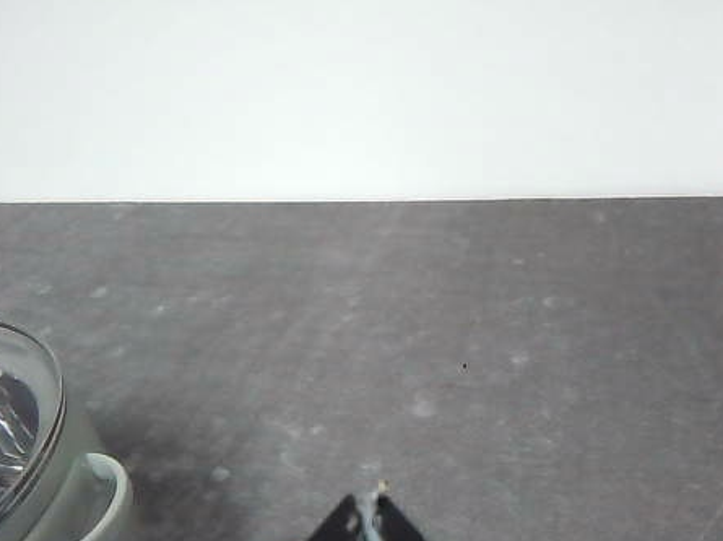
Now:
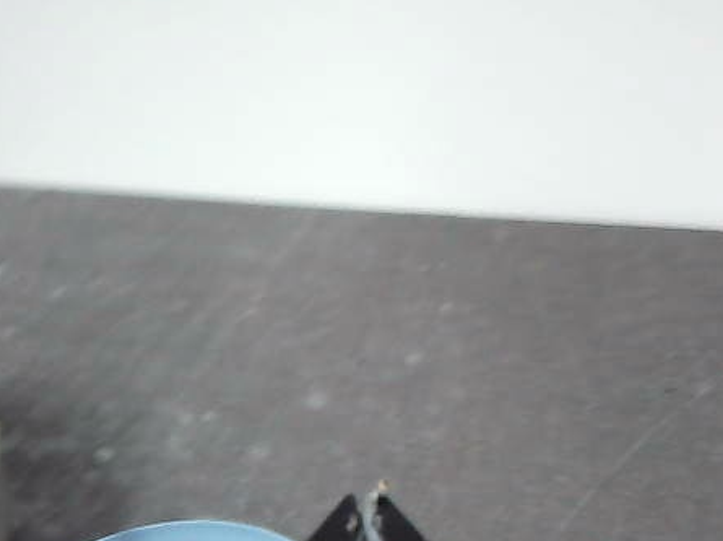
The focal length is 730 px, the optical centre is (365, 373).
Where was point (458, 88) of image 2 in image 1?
[549, 67]
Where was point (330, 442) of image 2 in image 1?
[442, 454]
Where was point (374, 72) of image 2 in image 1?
[459, 58]
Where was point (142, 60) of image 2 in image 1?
[224, 68]
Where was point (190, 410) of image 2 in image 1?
[299, 424]
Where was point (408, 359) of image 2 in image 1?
[514, 360]
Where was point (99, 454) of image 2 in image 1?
[216, 473]
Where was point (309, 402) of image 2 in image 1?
[415, 411]
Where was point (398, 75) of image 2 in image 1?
[485, 59]
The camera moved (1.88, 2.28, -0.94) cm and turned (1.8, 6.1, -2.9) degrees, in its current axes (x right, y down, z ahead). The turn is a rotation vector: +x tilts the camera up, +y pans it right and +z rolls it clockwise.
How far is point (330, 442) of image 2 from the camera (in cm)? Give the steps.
In image 1: (442, 454)
Lens distortion: small
Without the rotation = (442, 454) rotated by (-1.8, -6.1, 2.9) degrees = (359, 479)
Shift in y = 479 - 442 = 37 px
Pixels from centre = 479 - 373 = 106 px
Depth = (focal length · move down - pixels from centre · move ahead) / shift = (730 · 2.28 - 106 · (-0.94)) / 37 = (1664.4 - (-99.64)) / 37 = 1764.04 / 37 = 47.7 cm
